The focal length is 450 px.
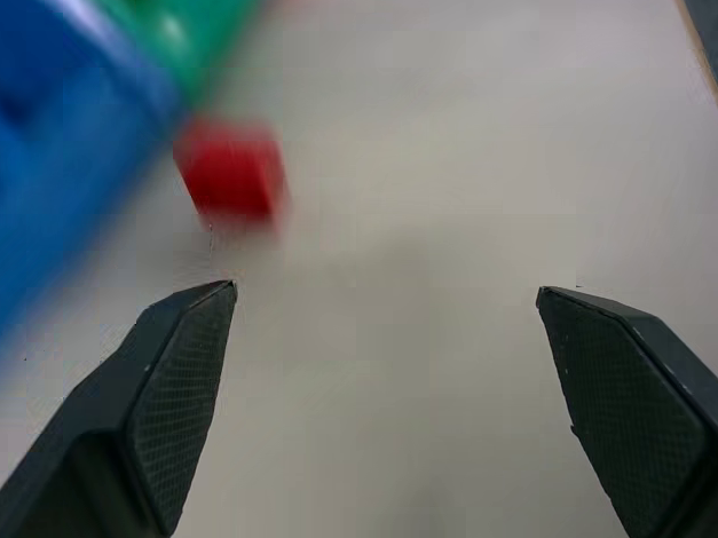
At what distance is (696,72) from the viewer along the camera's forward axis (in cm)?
22.5

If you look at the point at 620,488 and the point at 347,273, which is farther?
the point at 347,273

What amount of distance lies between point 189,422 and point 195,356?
11 mm

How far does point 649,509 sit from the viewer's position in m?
0.065

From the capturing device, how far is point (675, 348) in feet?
0.222

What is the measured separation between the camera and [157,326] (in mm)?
70

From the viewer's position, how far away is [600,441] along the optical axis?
7.7cm

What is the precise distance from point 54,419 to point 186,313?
0.023 metres

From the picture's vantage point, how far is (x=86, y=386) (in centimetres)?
6.1

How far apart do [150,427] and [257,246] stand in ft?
0.402

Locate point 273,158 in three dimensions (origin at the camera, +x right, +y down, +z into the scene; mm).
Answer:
(-33, -42, 172)

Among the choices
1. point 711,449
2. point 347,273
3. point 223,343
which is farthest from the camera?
point 347,273

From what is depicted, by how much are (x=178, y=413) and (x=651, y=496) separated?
0.071m

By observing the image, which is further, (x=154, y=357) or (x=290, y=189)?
(x=290, y=189)

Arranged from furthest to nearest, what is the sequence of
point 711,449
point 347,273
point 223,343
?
point 347,273
point 223,343
point 711,449

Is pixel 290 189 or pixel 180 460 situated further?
pixel 290 189

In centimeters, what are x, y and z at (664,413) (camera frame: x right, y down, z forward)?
(4.2, 2.0, 6.2)

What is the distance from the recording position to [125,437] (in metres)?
0.056

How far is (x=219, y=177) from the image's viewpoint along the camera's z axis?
6.56 inches

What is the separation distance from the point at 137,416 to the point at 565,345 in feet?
0.254

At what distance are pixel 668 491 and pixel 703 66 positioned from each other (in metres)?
0.249

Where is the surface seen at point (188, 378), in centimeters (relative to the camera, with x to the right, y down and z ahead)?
(-2.7, 1.8, 7.2)

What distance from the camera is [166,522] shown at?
0.065 metres
